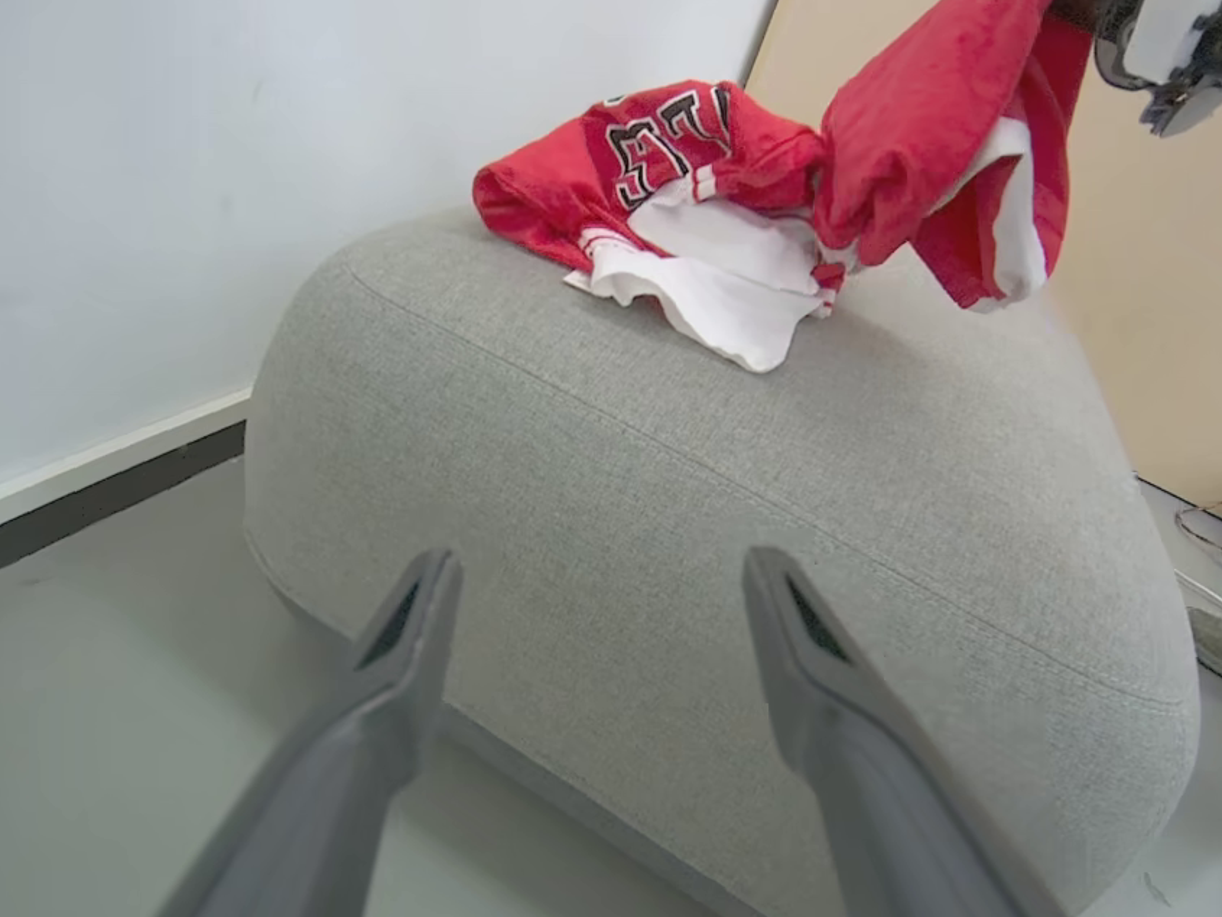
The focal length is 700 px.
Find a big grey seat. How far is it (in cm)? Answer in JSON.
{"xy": [672, 470], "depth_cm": 34.2}
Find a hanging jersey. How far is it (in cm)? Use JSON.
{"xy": [930, 124], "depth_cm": 31.1}
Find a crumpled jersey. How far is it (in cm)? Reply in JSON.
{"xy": [672, 168], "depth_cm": 40.2}
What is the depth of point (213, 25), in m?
0.48
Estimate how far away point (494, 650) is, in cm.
40.1
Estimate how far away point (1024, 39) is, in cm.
28.7
